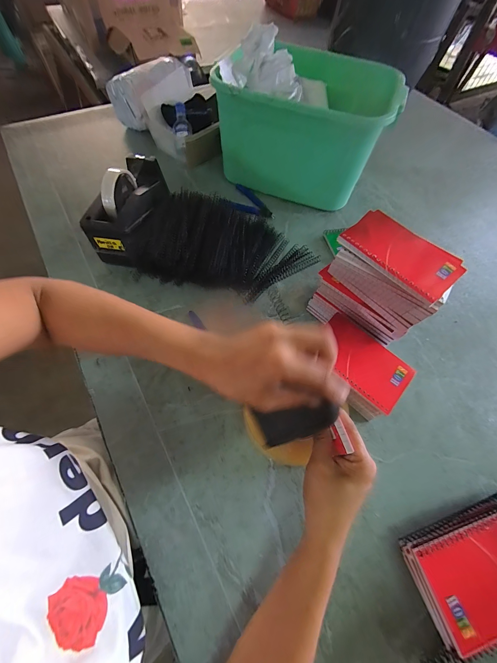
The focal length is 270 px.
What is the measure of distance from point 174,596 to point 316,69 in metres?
0.91

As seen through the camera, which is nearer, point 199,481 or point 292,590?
point 292,590

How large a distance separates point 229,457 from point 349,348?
216mm

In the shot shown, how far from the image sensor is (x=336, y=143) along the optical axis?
1.589 ft

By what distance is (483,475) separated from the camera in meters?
0.36

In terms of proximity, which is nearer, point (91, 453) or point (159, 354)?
point (159, 354)

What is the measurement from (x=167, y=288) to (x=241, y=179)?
1.087 ft

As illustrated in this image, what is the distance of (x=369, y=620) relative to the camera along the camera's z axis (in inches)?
11.27

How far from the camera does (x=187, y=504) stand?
331mm

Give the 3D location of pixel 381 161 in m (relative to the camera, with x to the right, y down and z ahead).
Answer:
(0.361, -0.461, 0.736)

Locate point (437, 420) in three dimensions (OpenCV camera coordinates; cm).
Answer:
(27.5, 13.0, 39.4)

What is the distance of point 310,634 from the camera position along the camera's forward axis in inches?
8.66

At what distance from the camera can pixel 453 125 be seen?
2.912 ft

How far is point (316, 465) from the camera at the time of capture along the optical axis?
258 millimetres

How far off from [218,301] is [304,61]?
0.54 metres

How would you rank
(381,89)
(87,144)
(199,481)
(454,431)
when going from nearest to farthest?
(199,481) → (454,431) → (381,89) → (87,144)

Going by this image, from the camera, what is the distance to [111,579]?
0.662ft

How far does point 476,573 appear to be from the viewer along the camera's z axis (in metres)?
0.27

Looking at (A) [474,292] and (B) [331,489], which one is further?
(A) [474,292]

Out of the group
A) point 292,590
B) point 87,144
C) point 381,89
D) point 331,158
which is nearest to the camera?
point 292,590

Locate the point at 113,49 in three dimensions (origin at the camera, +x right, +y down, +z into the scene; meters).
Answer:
(-0.563, -1.174, 1.130)

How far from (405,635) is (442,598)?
0.216 ft

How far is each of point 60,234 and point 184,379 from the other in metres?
0.41
